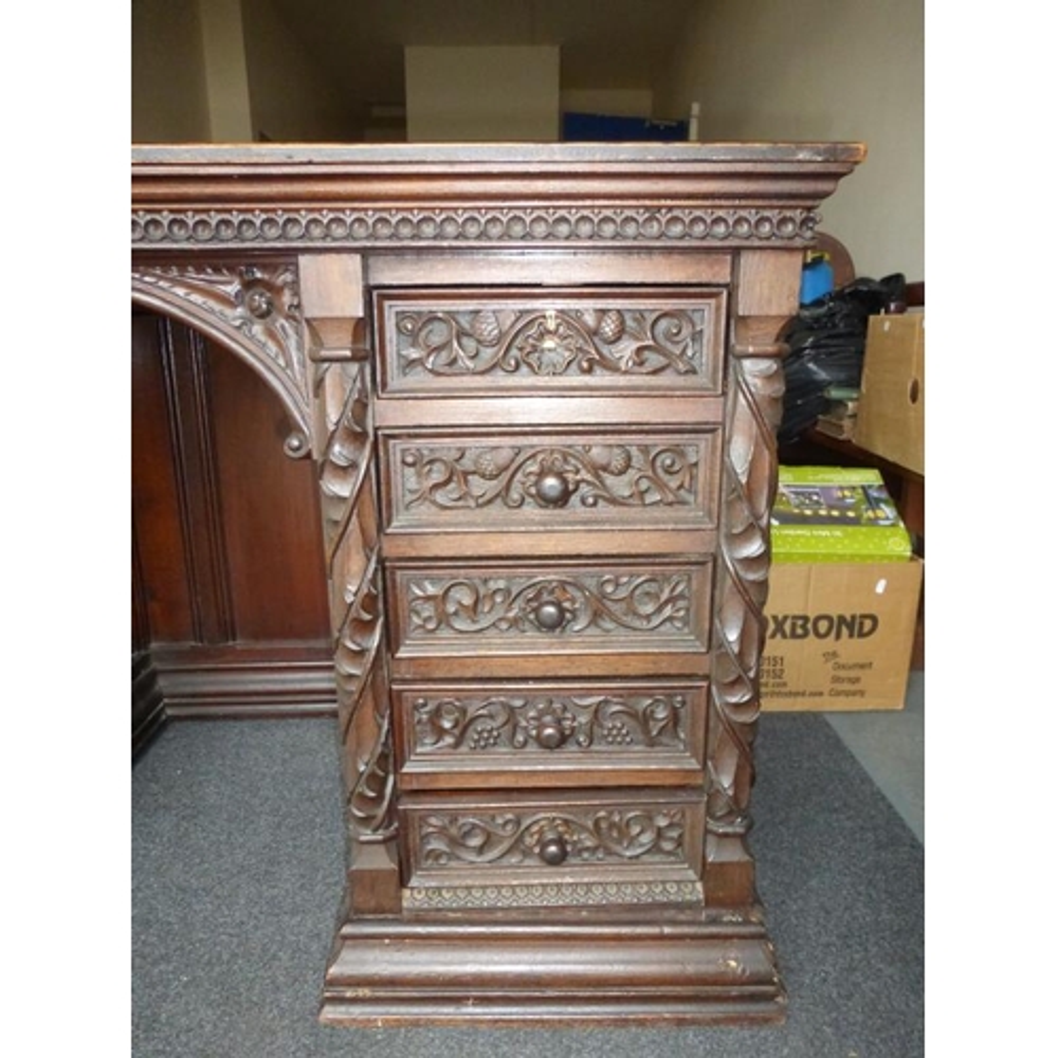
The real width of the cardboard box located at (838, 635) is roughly 323 millimeters.
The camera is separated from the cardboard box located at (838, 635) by 1564 millimeters.
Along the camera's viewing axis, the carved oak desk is 938 millimeters out.
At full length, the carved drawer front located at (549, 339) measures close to 309 millimeters.
